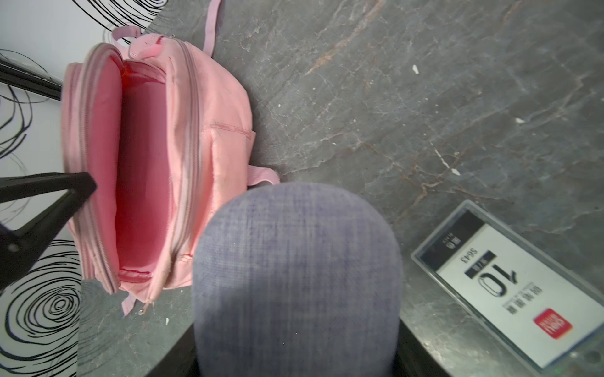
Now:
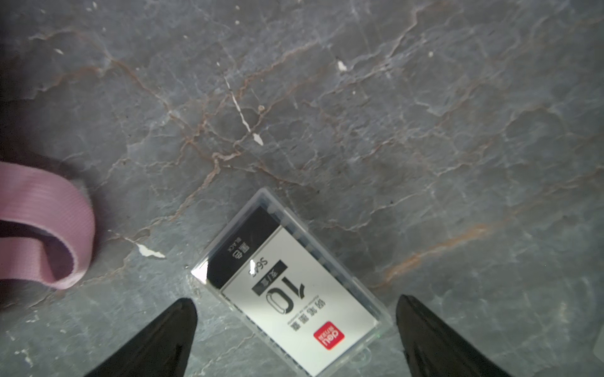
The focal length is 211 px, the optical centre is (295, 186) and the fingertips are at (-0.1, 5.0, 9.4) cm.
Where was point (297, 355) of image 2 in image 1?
[518, 341]
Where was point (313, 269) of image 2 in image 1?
[523, 259]
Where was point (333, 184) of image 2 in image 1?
[527, 196]
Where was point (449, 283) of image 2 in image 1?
out of view
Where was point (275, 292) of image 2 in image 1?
[487, 277]
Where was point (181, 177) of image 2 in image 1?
[398, 199]
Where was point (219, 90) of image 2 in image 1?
[425, 147]
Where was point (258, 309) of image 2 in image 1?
[471, 290]
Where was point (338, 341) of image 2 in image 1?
[565, 330]
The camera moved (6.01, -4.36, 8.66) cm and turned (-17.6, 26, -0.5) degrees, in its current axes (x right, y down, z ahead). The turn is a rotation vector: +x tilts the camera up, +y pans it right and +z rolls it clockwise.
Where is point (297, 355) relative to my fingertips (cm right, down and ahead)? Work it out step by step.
Same point in image 1: (518, 341)
Lens distortion: small
With the camera's turn undone = (518, 341) rotated by (17.6, -26, 0.5) degrees = (359, 234)
Shift in y = 234 - 355 = -121 px
Pixels from centre = 234 - 186 = 48 px
Depth = (focal length × move down - pixels from centre × move ahead) / shift = (211 × (-4.36) - 48 × 8.66) / (-121) = (-919.96 - 415.68) / (-121) = -1335.64 / (-121) = 11.0 cm
Right of the camera ≈ 0.1 cm
Down from the camera ≈ 8.2 cm
From the fingertips = (right, down, depth) - fingertips = (0.1, 8.2, 11.0) - (-0.1, 5.0, 9.4) = (0.2, 3.2, 1.6) cm
Between the fingers? no
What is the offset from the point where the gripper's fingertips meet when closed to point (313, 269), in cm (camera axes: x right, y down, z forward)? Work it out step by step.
Same point in image 1: (523, 259)
Lens distortion: small
With the camera's turn undone = (523, 259) rotated by (17.6, -26, 0.5) degrees = (372, 182)
Shift in y = 182 - 269 = -87 px
Pixels from centre = 182 - 186 = -4 px
Depth = (focal length × move down - pixels from centre × move ahead) / shift = (211 × (-4.36) - (-4) × 8.66) / (-87) = (-919.96 - (-34.64)) / (-87) = -885.32 / (-87) = 10.2 cm
Right of the camera ≈ 0.9 cm
Down from the camera ≈ 3.7 cm
From the fingertips = (right, down, depth) - fingertips = (0.9, 3.7, 10.2) - (-0.1, 5.0, 9.4) = (1.0, -1.3, 0.8) cm
Between the fingers? maybe
